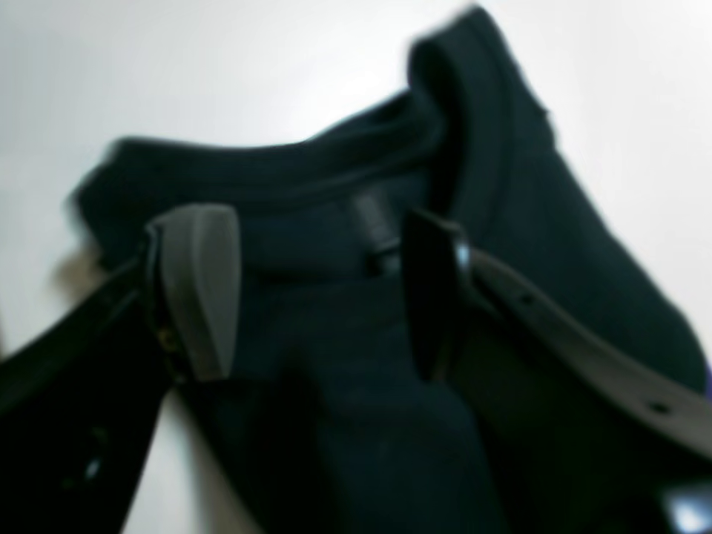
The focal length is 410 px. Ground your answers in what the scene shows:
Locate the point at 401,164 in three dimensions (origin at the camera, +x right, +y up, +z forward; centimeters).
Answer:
(2.4, 5.6, 22.6)

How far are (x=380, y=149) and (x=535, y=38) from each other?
0.478 feet

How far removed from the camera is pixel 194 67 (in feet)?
0.705

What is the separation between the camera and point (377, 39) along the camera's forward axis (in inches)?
9.70

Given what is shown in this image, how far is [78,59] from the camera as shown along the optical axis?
0.652ft

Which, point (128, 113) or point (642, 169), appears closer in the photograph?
point (128, 113)

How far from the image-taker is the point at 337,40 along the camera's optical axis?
0.239 metres

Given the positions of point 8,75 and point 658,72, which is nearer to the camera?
point 8,75

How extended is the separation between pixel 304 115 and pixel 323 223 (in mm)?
68

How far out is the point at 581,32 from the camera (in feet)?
0.941

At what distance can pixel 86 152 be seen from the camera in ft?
0.637

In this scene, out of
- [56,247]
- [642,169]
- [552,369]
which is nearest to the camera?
[552,369]

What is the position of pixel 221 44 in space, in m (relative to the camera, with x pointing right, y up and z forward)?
(-0.075, 0.125, 0.221)

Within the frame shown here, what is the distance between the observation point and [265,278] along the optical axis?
0.199 m

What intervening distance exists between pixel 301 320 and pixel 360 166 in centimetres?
8.7

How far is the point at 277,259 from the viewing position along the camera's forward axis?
0.655 ft

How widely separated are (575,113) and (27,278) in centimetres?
32.9

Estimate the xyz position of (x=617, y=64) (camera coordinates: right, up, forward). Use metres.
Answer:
(0.175, 0.137, 0.290)

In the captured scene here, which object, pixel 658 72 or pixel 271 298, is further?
pixel 658 72

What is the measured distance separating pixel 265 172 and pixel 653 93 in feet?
0.895

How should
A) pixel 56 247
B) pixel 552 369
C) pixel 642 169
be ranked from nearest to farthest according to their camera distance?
1. pixel 552 369
2. pixel 56 247
3. pixel 642 169

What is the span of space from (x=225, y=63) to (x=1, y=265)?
15.3 centimetres

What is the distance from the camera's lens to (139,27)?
0.209 metres
